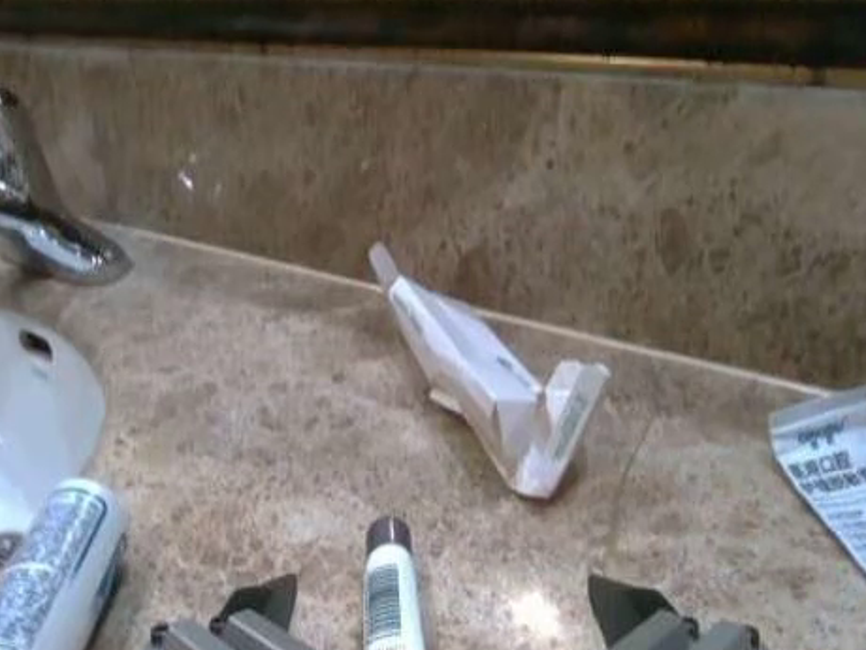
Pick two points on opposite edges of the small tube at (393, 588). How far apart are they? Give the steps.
Actual size ≈ 2.1 cm
Endpoints: (364, 590), (416, 587)
Apparent size = √((416 - 364)² + (590 - 587)²) = 52 px
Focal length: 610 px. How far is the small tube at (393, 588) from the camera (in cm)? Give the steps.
Distance = focal length × actual size / apparent size = 610 × 2.1 / 52 = 24.6 cm
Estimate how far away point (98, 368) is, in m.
0.418
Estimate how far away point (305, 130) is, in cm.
44.9
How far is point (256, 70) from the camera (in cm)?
45.0
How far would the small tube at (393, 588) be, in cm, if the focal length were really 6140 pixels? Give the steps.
Distance = focal length × actual size / apparent size = 6140 × 2.1 / 52 = 248.0 cm
